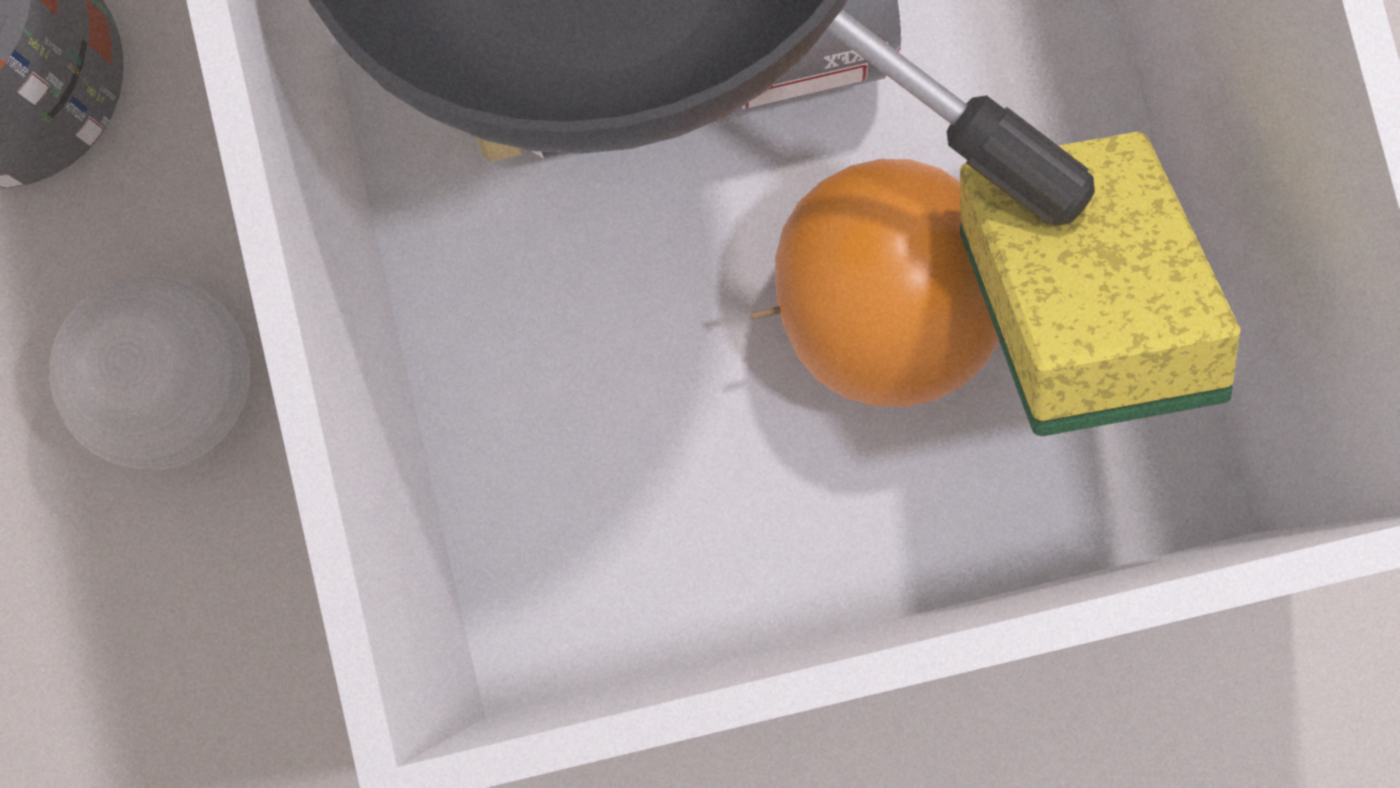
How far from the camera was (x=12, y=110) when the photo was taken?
686 mm

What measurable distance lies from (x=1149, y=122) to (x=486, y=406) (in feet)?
0.850

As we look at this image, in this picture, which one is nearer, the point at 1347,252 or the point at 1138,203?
the point at 1347,252

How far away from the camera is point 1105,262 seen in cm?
62.4

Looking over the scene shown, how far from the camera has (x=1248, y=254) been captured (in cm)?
68.1

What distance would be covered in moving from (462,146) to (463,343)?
7.1cm

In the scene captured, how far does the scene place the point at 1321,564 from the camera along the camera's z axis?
1.747ft

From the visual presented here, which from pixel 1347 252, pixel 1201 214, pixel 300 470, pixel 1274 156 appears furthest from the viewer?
pixel 1201 214

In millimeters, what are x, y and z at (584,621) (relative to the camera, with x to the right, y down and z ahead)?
(-41, 80, 747)

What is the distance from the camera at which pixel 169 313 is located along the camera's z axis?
70.1cm

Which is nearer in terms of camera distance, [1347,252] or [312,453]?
[312,453]

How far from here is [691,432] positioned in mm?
753

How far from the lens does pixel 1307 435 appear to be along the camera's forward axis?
664mm

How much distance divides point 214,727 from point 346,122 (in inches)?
8.61

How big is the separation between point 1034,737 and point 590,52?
0.300 m

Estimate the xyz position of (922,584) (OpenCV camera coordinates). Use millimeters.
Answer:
(79, 67, 748)

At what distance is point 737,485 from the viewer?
752 millimetres
